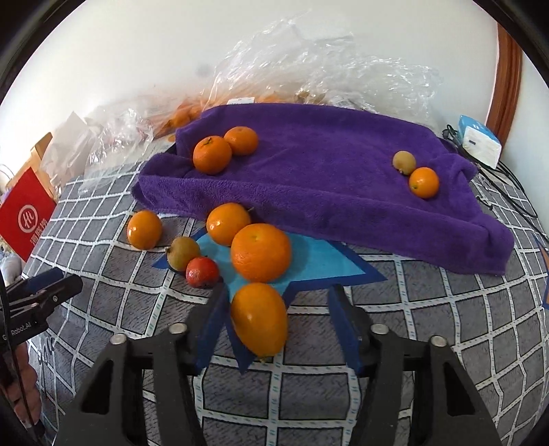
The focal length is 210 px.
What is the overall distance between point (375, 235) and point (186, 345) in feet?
0.44

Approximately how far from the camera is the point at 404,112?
0.29 metres

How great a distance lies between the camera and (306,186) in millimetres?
191

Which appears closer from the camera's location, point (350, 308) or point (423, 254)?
point (350, 308)

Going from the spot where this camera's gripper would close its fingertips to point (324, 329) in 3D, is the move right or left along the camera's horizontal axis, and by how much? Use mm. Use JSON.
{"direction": "right", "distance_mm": 26}

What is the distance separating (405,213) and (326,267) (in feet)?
0.22

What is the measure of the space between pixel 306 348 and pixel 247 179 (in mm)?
158

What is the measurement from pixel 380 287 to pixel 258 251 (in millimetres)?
86

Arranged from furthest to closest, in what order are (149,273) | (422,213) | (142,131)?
(142,131)
(149,273)
(422,213)

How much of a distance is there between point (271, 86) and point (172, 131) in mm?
204

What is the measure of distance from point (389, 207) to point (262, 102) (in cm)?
25.8

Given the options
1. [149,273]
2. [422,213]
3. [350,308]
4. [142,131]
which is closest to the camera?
[350,308]

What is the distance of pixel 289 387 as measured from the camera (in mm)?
92

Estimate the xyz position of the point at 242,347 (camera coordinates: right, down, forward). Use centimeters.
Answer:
(-2.1, 6.6, 10.9)

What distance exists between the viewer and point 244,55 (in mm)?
278

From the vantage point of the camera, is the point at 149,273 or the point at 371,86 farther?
the point at 371,86

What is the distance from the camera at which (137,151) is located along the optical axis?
255 mm

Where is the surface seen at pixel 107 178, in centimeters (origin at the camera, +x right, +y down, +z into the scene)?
(-25.8, -8.4, 23.5)

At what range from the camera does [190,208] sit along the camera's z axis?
169 millimetres

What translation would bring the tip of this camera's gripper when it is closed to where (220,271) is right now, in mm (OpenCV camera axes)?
(-42, -9, 16)

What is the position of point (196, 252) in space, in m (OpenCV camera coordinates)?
(-0.058, 0.013, 0.141)

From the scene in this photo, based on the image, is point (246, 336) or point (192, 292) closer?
point (246, 336)

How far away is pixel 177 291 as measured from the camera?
13.4cm

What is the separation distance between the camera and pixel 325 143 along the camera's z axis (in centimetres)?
24.4

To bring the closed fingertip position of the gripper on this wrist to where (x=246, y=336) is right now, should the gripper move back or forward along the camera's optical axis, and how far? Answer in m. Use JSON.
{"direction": "back", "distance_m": 0.034}

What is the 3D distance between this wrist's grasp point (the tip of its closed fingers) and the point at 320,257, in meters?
0.04

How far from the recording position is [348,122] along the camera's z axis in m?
0.26
